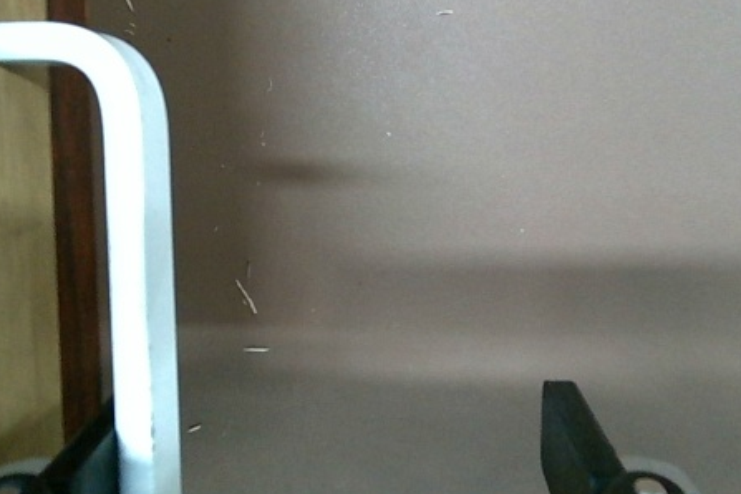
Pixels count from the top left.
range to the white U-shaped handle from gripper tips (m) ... 0.096
